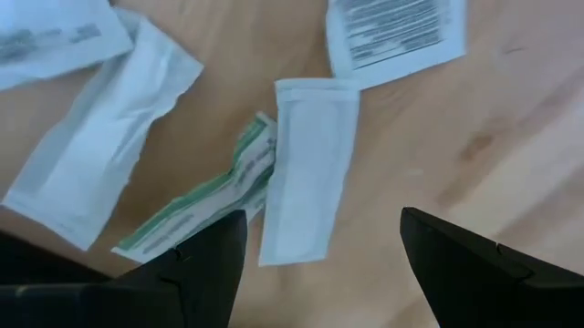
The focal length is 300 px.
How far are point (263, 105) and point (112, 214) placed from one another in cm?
7.8

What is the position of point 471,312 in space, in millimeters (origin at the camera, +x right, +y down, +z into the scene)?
(42, 34, 69)

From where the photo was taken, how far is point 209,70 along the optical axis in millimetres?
103

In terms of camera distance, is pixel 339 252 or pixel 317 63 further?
pixel 339 252

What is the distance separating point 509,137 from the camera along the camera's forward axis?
0.130 m

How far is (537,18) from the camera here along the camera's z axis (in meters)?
0.110

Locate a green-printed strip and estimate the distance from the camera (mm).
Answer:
[202,205], 122 mm

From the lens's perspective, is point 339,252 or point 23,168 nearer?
point 23,168

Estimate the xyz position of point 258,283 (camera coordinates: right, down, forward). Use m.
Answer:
(-0.018, 0.058, 0.146)

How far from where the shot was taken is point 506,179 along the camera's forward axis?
140 millimetres

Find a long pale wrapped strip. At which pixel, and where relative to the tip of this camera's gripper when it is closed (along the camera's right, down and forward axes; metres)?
(306, 183), offset (-0.005, -0.012, 0.013)

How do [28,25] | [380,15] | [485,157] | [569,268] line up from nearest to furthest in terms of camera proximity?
[28,25], [380,15], [485,157], [569,268]

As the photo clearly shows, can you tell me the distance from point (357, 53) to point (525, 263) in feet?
0.264

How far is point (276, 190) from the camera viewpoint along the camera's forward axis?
12.1 cm

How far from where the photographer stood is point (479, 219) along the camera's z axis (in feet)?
0.488

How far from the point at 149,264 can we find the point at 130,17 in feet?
0.251

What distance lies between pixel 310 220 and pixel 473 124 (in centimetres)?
8.1

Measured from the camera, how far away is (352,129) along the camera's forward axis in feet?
0.384

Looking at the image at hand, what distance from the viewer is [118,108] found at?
9.9cm
